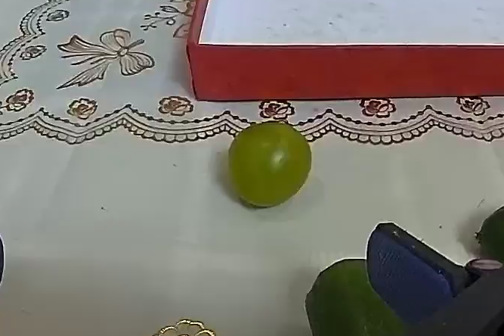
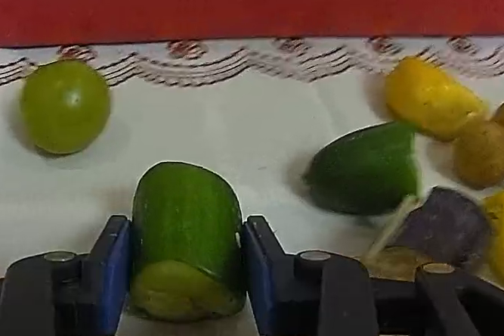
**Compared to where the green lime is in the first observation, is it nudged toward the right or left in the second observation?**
Left

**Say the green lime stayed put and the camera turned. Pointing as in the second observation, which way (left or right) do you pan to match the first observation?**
Left

